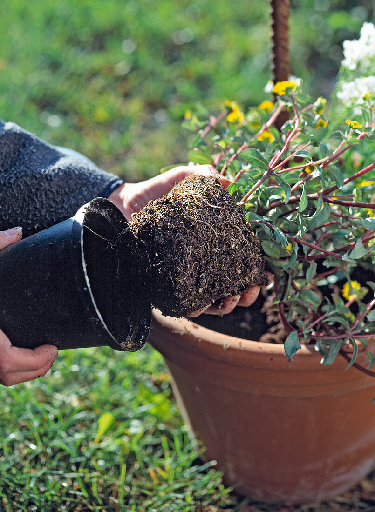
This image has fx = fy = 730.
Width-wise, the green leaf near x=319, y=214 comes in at 1.2 centimetres.
